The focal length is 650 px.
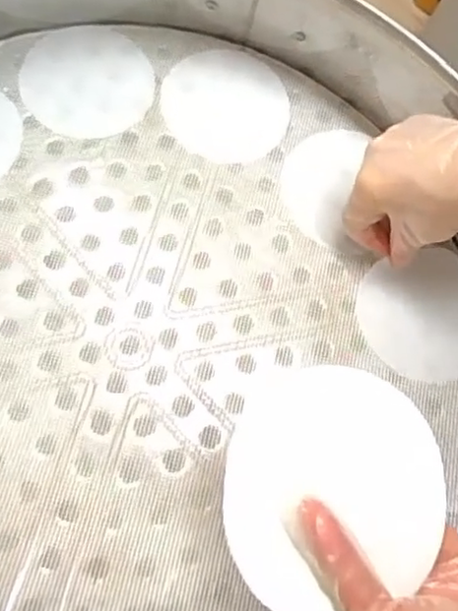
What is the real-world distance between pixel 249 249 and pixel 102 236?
10.2 centimetres

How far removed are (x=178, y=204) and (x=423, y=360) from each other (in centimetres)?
20.0

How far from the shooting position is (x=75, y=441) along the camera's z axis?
400mm

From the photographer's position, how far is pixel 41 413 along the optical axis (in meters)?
0.402

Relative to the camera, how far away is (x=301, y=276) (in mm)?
450

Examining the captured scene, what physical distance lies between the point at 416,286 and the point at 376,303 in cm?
3.1

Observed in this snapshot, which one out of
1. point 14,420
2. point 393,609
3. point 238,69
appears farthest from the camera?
point 238,69

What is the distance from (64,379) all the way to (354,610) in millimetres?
218

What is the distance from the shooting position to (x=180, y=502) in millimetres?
398

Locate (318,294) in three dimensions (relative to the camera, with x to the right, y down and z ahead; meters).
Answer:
(0.062, -0.008, 0.450)

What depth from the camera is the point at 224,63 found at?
0.488 m

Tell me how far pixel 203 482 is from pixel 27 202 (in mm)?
217

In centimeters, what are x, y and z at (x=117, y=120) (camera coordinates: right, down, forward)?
(-8.2, -13.7, 46.6)

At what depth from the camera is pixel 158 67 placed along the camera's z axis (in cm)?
47.8

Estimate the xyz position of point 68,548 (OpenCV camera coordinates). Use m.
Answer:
(-0.091, 0.136, 0.381)

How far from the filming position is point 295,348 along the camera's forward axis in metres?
0.438

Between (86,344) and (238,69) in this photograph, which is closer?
(86,344)

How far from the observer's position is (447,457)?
1.440 ft

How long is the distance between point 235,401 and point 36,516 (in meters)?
0.134

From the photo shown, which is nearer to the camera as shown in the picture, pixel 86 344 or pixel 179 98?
pixel 86 344

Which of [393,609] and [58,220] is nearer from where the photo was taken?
[393,609]

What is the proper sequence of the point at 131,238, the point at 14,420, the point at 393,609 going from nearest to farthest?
1. the point at 393,609
2. the point at 14,420
3. the point at 131,238

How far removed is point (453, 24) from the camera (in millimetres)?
1112
